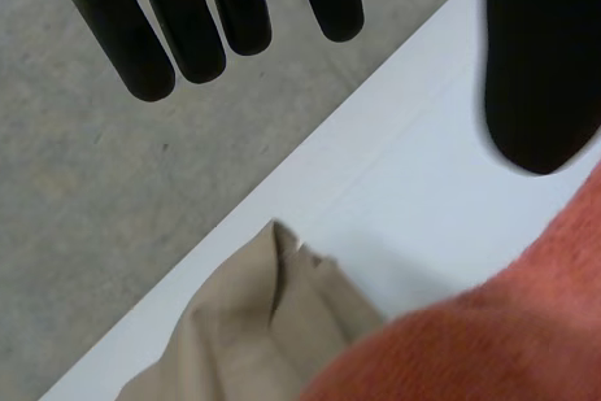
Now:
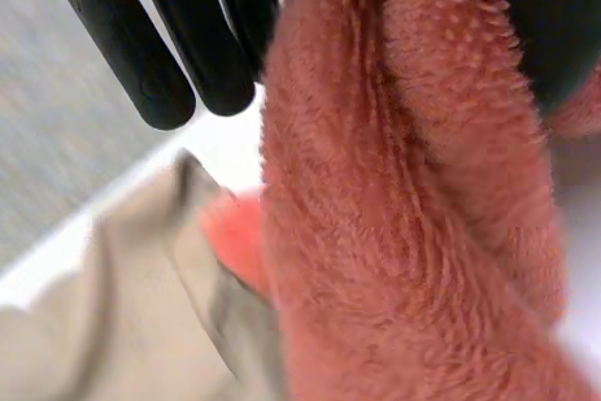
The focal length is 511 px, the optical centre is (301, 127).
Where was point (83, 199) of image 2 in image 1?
[143, 287]
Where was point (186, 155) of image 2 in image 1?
[278, 223]
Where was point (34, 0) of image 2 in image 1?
[83, 75]
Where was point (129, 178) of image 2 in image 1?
[191, 258]
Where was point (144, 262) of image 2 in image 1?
[256, 361]
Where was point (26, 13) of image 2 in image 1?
[75, 89]
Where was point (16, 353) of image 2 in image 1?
out of view
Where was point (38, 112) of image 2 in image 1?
[91, 194]
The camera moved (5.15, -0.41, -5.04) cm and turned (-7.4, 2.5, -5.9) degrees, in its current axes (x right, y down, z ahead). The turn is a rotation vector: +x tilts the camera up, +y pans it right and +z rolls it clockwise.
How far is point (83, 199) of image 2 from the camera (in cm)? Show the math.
Same point in image 1: (143, 287)
Lens distortion: small
Without the rotation = (143, 287) rotated by (7.4, -2.5, 5.9) degrees = (111, 201)
Disparity in x = 111 - 83 = 28 px
Pixels from centre = 111 - 301 = -190 px
Depth = (focal length * move right - pixels from centre * move ahead) / disparity = (511 * 5.15 - (-190) * (-5.04)) / 28 = (2631.65 - 957.6) / 28 = 1674.05 / 28 = 59.8 cm
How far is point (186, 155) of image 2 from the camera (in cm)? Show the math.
Same point in image 1: (278, 223)
Lens distortion: small
Without the rotation = (278, 223) rotated by (7.4, -2.5, 5.9) degrees = (250, 152)
Disparity in x = 250 - 186 = 64 px
Pixels from centre = 250 - 301 = -51 px
Depth = (focal length * move right - pixels from centre * move ahead) / disparity = (511 * 5.15 - (-51) * (-5.04)) / 64 = (2631.65 - 257.04) / 64 = 2374.61 / 64 = 37.1 cm
